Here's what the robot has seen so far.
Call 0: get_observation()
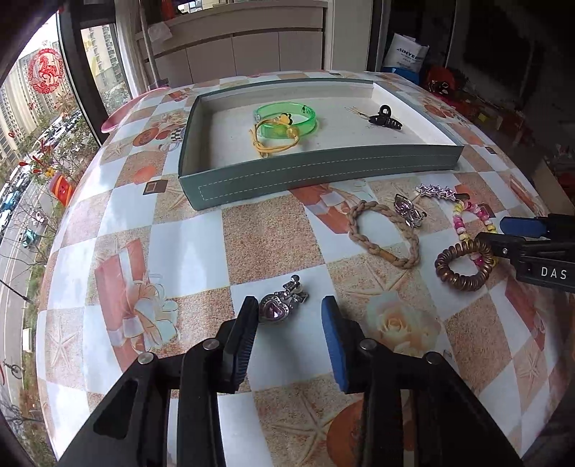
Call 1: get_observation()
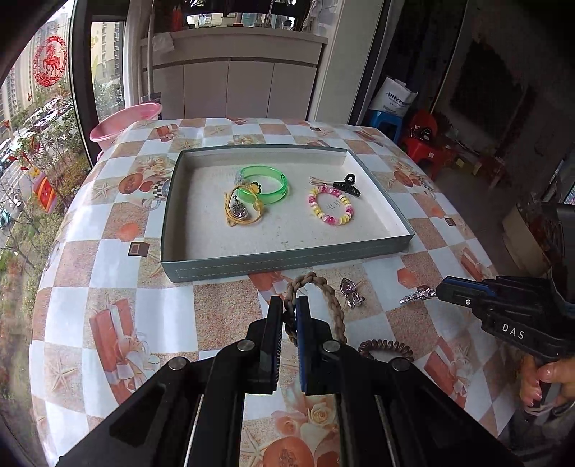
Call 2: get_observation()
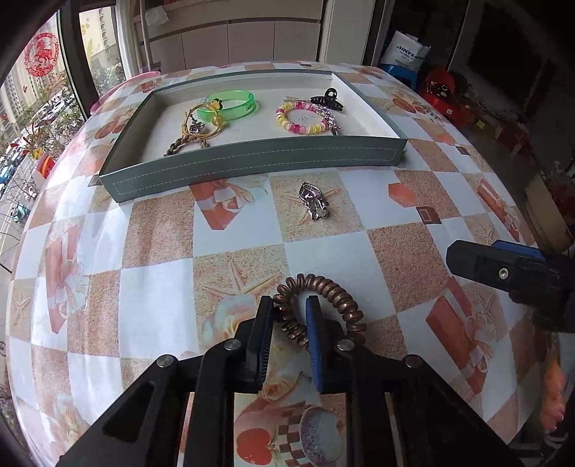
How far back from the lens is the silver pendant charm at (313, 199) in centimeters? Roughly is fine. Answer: Approx. 17 cm
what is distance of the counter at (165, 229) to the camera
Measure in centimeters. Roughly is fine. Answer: Approx. 15 cm
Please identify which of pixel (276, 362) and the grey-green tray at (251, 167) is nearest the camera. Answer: Pixel (276, 362)
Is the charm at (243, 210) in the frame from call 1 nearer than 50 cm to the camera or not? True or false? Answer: True
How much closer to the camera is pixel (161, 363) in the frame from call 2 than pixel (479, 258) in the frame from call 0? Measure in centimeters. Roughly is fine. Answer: 7 cm
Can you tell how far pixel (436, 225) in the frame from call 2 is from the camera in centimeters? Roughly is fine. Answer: Approx. 17 cm
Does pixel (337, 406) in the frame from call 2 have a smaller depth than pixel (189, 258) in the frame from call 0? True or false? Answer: True
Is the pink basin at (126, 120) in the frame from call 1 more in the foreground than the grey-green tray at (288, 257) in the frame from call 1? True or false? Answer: False
